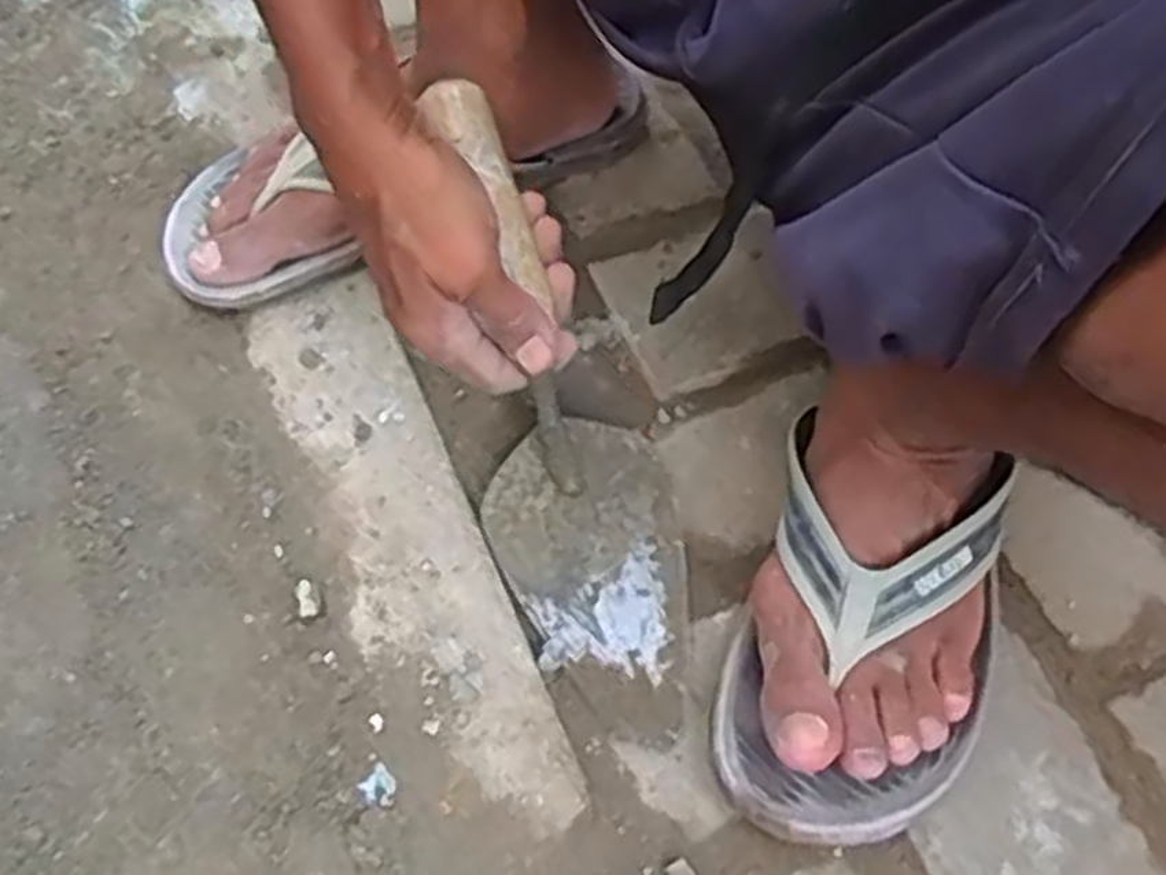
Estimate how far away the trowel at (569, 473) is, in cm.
51.3
